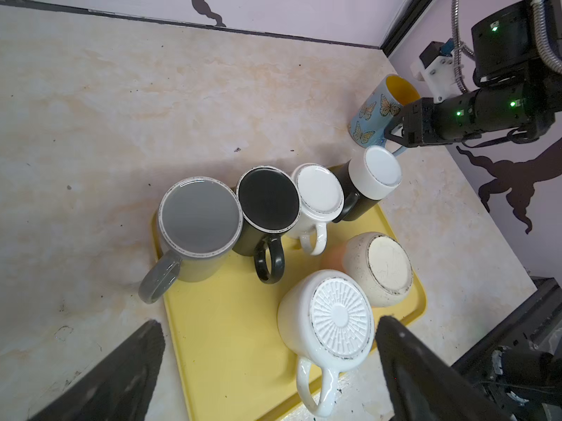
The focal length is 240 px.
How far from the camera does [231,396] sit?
26.7 cm

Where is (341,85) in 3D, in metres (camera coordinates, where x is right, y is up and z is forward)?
(0.150, 0.291, 0.581)

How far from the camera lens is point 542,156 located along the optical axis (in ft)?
1.819

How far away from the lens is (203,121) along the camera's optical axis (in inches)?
15.38

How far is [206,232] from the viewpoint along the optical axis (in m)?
0.212

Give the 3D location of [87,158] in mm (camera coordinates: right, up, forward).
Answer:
(-260, 65, 300)

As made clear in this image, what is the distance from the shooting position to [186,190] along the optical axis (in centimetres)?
21.7

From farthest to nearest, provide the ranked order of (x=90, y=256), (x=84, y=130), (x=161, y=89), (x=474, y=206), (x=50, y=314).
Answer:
(x=474, y=206)
(x=161, y=89)
(x=84, y=130)
(x=90, y=256)
(x=50, y=314)

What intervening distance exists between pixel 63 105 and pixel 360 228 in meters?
0.494

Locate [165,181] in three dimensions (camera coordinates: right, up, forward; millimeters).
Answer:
(-166, 39, 330)

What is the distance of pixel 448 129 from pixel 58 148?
54.3 cm

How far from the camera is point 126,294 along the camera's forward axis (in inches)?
10.44

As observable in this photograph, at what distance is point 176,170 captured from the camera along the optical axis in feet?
1.119

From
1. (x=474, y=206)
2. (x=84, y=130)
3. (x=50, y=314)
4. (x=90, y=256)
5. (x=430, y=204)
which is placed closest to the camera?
(x=50, y=314)

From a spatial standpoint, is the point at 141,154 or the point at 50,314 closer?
the point at 50,314

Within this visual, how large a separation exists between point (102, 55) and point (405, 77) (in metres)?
0.822

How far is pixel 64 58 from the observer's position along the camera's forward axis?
0.338m

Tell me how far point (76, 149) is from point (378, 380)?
19.84 inches

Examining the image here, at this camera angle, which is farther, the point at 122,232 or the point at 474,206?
the point at 474,206

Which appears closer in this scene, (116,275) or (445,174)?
(116,275)

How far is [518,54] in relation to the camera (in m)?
0.270

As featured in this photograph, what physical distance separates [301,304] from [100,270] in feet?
0.758

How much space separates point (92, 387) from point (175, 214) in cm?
15.9
